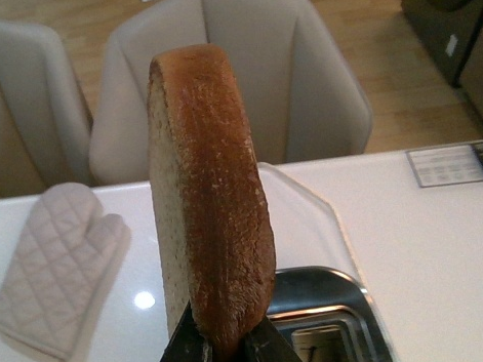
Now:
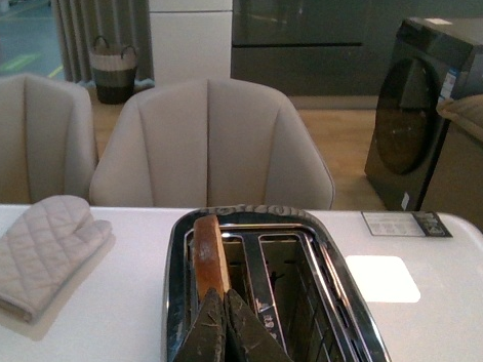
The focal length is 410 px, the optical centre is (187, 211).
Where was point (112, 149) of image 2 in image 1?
[103, 109]
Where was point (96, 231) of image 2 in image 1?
[108, 233]
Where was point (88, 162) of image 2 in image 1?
[80, 127]
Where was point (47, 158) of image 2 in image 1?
[36, 120]
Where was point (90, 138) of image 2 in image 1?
[76, 96]
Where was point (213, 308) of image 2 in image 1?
on the gripper
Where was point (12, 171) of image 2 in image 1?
[4, 137]
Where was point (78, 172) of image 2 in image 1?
[73, 139]
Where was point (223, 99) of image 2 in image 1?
[223, 17]
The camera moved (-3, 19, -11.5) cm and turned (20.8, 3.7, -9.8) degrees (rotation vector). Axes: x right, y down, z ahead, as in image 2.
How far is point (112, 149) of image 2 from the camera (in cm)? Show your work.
Same point in image 1: (103, 109)
Lens distortion: small
Corrected for the turn = (103, 109) rotated by (-20.8, -3.7, 9.8) degrees = (83, 244)
Shift in y = 244 - 149 = 95 px
Pixels from centre = 244 - 211 = 33 px
Depth = (focal length * move down - pixels from centre * move ahead) / shift = (410 * 19 - 33 * (-11.5)) / 95 = (7790 - (-379.5)) / 95 = 8169.5 / 95 = 86.0 cm
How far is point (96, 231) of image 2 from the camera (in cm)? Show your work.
Same point in image 1: (108, 233)
Lens distortion: small
Corrected for the turn = (108, 233) rotated by (-20.8, -3.7, 9.8) degrees = (55, 375)
Shift in y = 375 - 231 = 144 px
Pixels from centre = 375 - 211 = 164 px
Depth = (focal length * move down - pixels from centre * move ahead) / shift = (410 * 19 - 164 * (-11.5)) / 144 = (7790 - (-1886)) / 144 = 9676 / 144 = 67.2 cm
